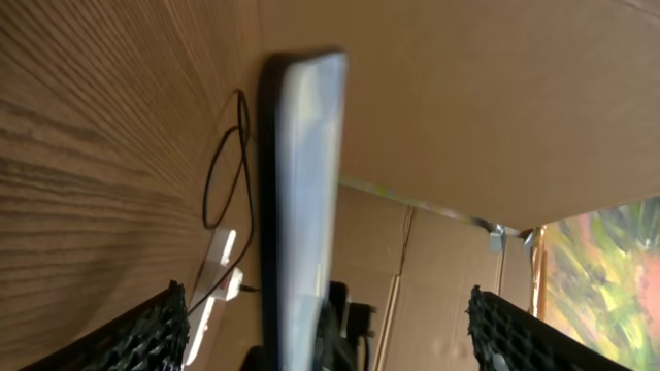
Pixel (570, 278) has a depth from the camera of 1.04 meters.
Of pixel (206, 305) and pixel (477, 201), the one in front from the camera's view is pixel (206, 305).
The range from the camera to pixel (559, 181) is 0.67 meters.
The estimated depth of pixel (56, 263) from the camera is 0.18 meters.
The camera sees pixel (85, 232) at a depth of 0.20 meters.
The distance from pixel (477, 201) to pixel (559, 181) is 0.22 meters.
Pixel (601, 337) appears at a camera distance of 1.02 meters.
